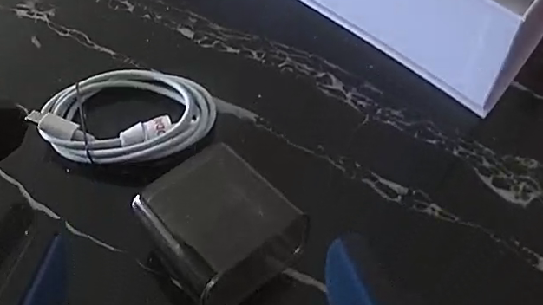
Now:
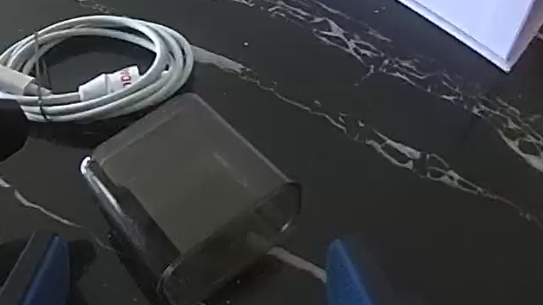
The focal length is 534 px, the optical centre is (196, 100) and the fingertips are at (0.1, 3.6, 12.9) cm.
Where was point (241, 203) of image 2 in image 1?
[264, 232]
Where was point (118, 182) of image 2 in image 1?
[163, 216]
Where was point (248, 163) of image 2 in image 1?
[268, 199]
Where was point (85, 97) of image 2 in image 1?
[126, 142]
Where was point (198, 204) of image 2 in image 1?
[228, 234]
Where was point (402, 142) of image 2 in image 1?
[392, 180]
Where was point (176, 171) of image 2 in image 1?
[209, 206]
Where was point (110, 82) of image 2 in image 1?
[147, 130]
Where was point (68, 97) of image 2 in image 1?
[111, 142]
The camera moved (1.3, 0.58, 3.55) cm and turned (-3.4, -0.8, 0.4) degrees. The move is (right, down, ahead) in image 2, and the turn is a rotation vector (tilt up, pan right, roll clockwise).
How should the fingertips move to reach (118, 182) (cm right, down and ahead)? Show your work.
In image 1: (163, 216)
Lens distortion: small
With the camera's turn undone = (163, 216) rotated by (3.4, 0.8, -0.4) degrees = (171, 183)
Disparity in x = 171 − 118 = 53 px
Pixels from centre = 171 − 196 = -25 px
Depth = (focal length × move right − pixels from centre × move ahead) / disparity = (534 × 1.3 − (-25) × 3.55) / 53 = (694.2 − (-88.75)) / 53 = 782.95 / 53 = 14.8 cm
Right of the camera = (x − centre x) × depth / focal length = (118 − 196) × 14.8 / 534 = -2.2 cm
Down from the camera = (y − centre y) × depth / focal length = (182 − 100) × 14.8 / 534 = 2.3 cm
From the fingertips = (right, down, depth) − fingertips = (-2.2, 2.3, 14.8) − (0.1, 3.6, 12.9) = (-2.3, -1.3, 1.9) cm
If I closed now, would that point be between the fingertips? no
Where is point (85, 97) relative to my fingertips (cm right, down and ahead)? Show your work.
In image 1: (126, 142)
Lens distortion: small
With the camera's turn undone = (126, 142) rotated by (3.4, 0.8, -0.4) degrees = (134, 111)
Disparity in x = 134 − 85 = 49 px
Pixels from centre = 134 − 196 = -62 px
Depth = (focal length × move right − pixels from centre × move ahead) / disparity = (534 × 1.3 − (-62) × 3.55) / 49 = (694.2 − (-220.1)) / 49 = 914.3 / 49 = 18.7 cm
Right of the camera = (x − centre x) × depth / focal length = (85 − 196) × 18.7 / 534 = -3.9 cm
Down from the camera = (y − centre y) × depth / focal length = (97 − 100) × 18.7 / 534 = -0.1 cm
From the fingertips = (right, down, depth) − fingertips = (-3.9, -0.1, 18.7) − (0.1, 3.6, 12.9) = (-4.0, -3.7, 5.8) cm
If I closed now, would that point be between the fingertips? no
